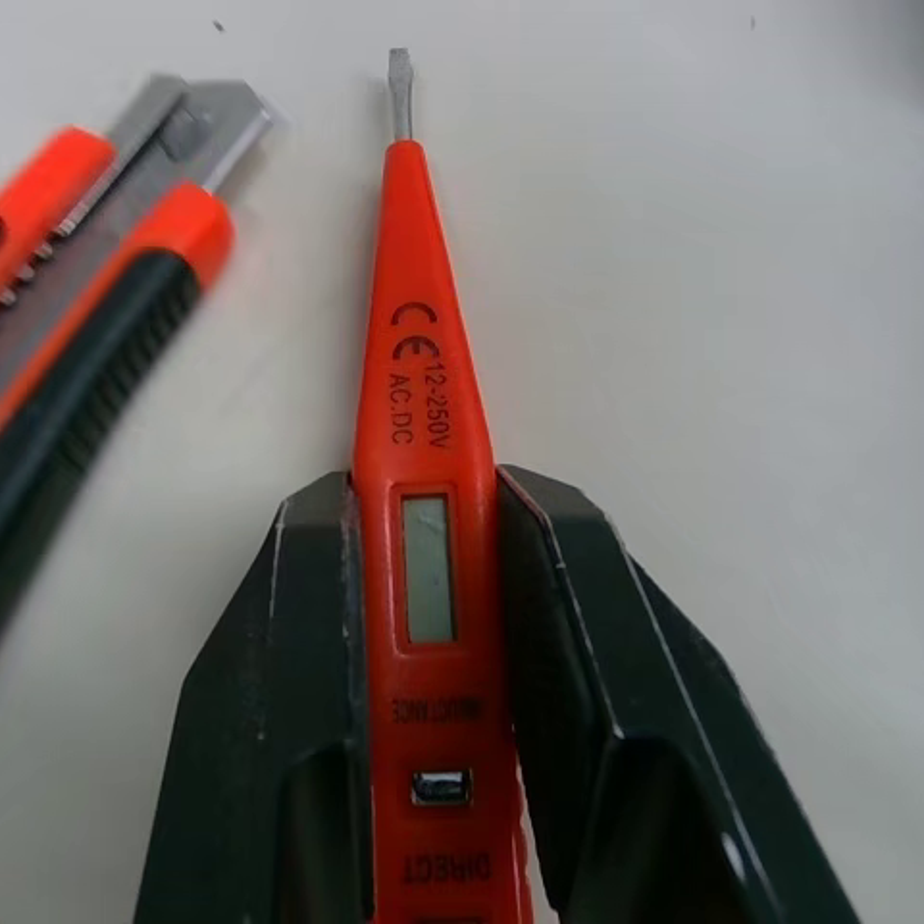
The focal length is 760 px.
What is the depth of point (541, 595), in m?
0.070
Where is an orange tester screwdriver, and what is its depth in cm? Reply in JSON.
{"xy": [449, 846], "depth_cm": 7.6}
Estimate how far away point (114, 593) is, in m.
0.101
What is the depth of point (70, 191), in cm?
12.0
